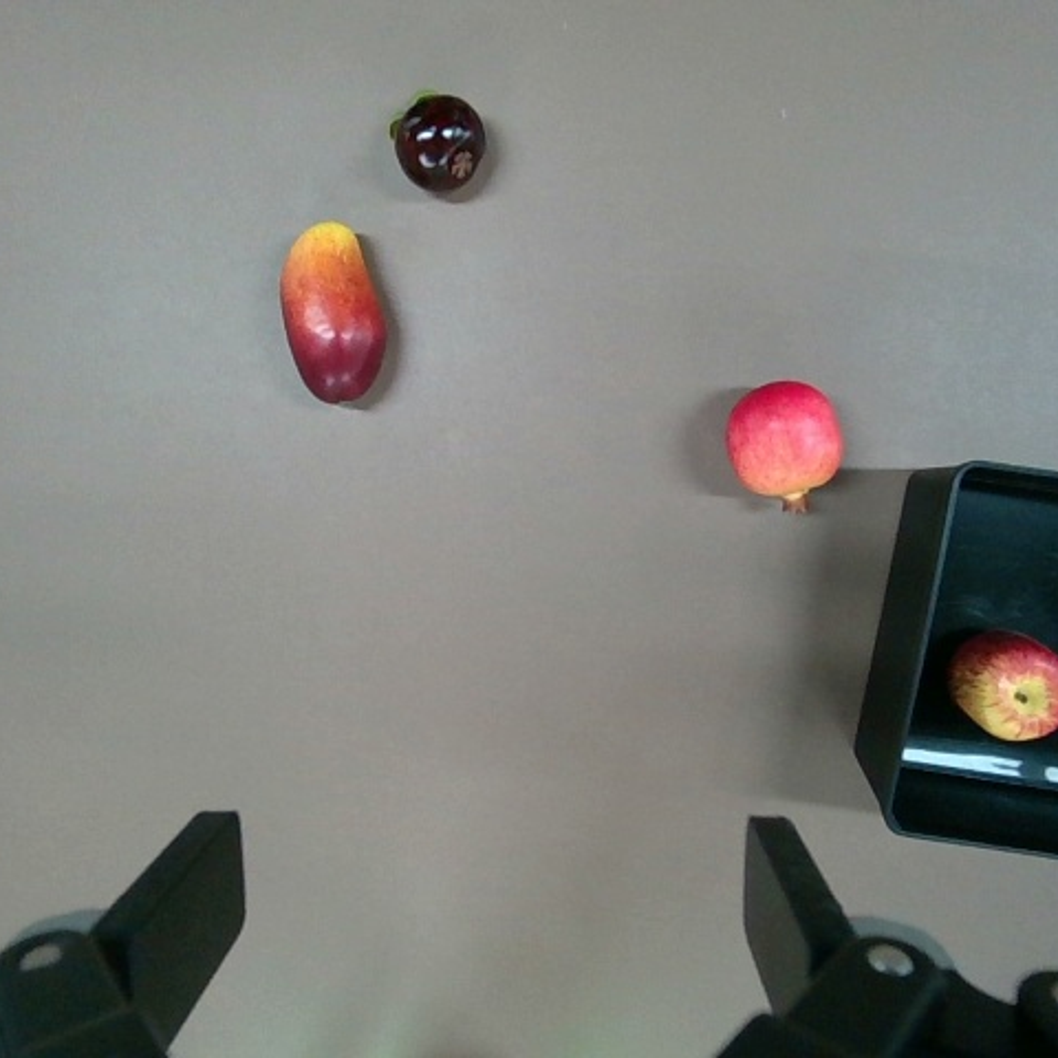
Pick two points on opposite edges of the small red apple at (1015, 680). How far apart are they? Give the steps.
Actual span ≈ 6.8 cm
Edges: (974, 721), (1048, 648)
Span in the image = √((1048 - 974)² + (721 - 648)²) = 104 px
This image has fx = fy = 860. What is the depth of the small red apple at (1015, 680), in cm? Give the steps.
Distance from the camera = focal length × actual span / span in the image = 860 × 6.8 / 104 = 56.2 cm
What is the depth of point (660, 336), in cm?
60.8
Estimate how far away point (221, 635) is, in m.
0.66
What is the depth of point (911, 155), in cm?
58.1
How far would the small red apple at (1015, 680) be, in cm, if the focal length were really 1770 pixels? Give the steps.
Distance from the camera = focal length × actual span / span in the image = 1770 × 6.8 / 104 = 115.7 cm
